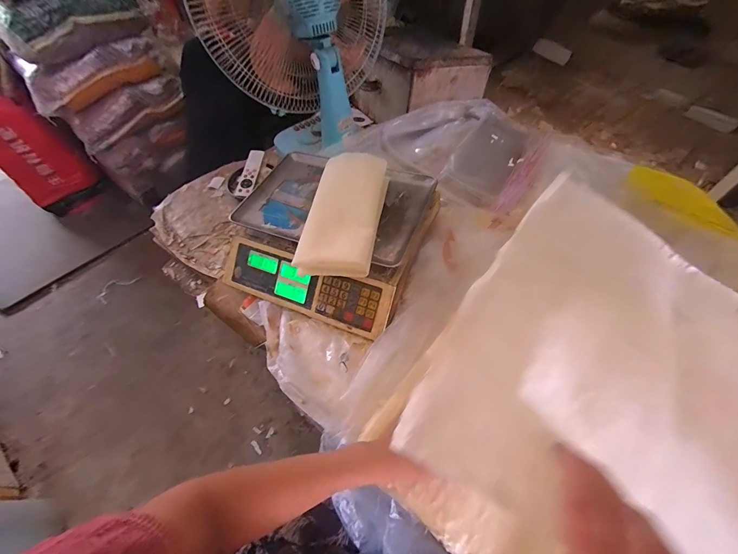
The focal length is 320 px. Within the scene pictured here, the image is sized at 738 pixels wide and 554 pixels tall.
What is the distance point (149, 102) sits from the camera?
4.175 feet

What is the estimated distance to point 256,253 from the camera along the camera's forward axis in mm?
591

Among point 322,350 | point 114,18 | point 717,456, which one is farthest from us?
point 114,18

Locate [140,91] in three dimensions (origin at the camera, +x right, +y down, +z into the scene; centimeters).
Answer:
(-88.9, -72.2, 124.2)

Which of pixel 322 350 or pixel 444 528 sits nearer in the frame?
pixel 444 528

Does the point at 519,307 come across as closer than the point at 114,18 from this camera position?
Yes

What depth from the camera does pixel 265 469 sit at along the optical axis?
0.349 meters

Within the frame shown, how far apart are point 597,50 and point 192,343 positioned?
1.673 m

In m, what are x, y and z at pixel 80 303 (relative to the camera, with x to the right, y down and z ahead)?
(-1.108, 0.101, 1.225)

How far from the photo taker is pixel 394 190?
0.613m

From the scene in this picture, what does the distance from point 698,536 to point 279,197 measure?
2.245 ft

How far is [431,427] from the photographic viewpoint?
24.0 centimetres

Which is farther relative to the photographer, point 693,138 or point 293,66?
point 693,138

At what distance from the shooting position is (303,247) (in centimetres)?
48.4

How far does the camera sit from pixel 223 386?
39.26 inches

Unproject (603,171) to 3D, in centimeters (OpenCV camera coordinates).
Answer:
(54.2, -24.5, 73.7)

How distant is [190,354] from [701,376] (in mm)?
1232

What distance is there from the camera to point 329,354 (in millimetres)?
516

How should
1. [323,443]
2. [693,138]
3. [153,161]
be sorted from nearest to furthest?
[323,443] < [693,138] < [153,161]

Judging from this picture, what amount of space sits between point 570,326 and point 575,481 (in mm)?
156

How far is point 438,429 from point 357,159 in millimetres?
449

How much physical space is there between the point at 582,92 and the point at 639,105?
156 millimetres

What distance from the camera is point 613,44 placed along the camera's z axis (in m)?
1.003
